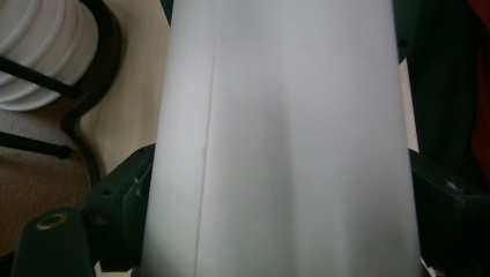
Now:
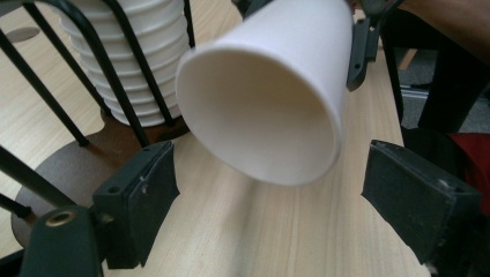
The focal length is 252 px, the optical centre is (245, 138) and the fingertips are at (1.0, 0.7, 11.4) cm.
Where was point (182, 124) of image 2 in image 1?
[90, 88]
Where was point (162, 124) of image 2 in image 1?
[59, 98]
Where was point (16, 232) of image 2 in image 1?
out of view
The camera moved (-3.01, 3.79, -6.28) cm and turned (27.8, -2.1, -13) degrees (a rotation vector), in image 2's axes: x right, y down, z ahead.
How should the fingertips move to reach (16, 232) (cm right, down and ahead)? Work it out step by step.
Match in image 1: out of view, so can't triangulate
Depth ≈ 16.5 cm
Right of the camera = (x − centre x) × depth ÷ focal length = (16 − 245) × 16.5 ÷ 252 = -15.0 cm
Down from the camera = (y − centre y) × depth ÷ focal length = (232 − 138) × 16.5 ÷ 252 = 6.2 cm
From the fingertips = (right, down, depth) − fingertips = (-15.0, 6.2, 16.5) − (1.0, 0.7, 11.4) = (-16.0, 5.5, 5.1) cm
Between the fingers? no
